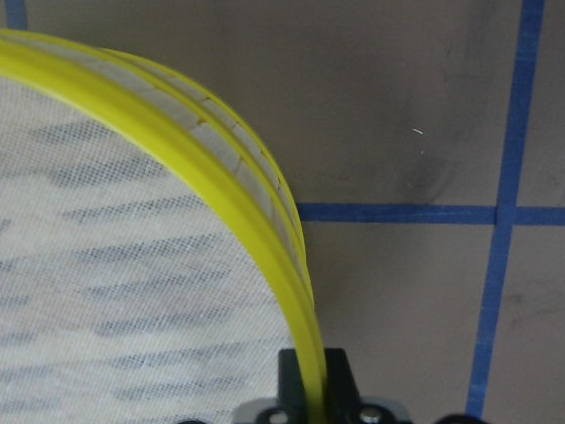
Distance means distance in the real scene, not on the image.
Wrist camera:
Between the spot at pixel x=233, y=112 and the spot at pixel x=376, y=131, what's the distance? 0.071 m.
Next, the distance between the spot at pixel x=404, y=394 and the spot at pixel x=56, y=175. 0.223 m.
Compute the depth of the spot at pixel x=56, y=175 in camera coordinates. 0.147 m.
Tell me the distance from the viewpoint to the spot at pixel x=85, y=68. 0.104 m.
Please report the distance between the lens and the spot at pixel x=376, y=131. 0.229 m.
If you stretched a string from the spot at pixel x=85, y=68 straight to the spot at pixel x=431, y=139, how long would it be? 0.172 m.
